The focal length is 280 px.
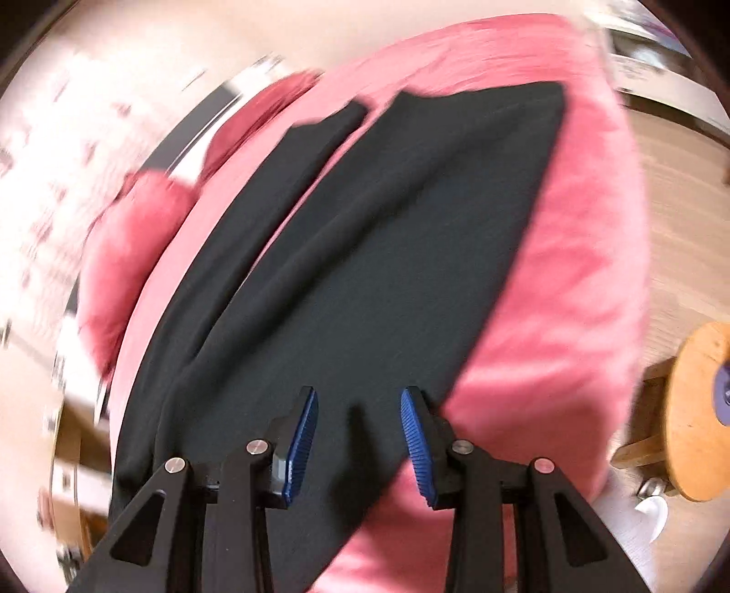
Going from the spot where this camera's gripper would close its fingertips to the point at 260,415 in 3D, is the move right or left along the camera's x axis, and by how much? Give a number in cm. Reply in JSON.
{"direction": "left", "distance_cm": 7.0}

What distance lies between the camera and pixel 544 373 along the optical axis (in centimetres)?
10.0

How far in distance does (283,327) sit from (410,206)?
12.2cm

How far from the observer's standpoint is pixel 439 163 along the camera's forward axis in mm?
174

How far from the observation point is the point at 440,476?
0.068 meters

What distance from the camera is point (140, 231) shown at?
847mm

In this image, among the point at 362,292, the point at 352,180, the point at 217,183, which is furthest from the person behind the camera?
the point at 217,183

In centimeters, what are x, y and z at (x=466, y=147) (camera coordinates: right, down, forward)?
(7.8, -12.9, 17.1)

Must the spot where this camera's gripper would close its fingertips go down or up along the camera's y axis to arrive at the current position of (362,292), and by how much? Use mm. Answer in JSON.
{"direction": "up", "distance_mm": 54}

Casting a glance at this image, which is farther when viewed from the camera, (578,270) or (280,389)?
(280,389)

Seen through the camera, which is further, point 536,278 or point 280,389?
point 280,389

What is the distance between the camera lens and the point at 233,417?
188 millimetres

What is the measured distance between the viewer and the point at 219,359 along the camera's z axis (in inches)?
8.12

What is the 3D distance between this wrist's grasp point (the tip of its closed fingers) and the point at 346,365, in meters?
0.031

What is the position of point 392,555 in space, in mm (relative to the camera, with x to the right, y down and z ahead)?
(14, 106, 95)

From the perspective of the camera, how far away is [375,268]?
173 millimetres

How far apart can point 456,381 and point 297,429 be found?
0.240ft

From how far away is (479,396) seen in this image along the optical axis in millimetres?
113

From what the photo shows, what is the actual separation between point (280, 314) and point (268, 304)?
0.012 m

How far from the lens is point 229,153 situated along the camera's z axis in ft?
3.591

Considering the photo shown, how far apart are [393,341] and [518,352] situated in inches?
2.49

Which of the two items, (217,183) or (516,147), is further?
(217,183)

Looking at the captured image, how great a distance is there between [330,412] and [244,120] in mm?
1446

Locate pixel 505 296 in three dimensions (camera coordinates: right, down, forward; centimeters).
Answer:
(7.0, -1.2, 12.5)

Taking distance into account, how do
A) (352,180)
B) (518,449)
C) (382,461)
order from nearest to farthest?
(518,449)
(382,461)
(352,180)

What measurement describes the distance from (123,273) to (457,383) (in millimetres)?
1247

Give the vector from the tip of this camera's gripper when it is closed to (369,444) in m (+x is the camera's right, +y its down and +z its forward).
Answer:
(0.002, 0.024, 0.000)
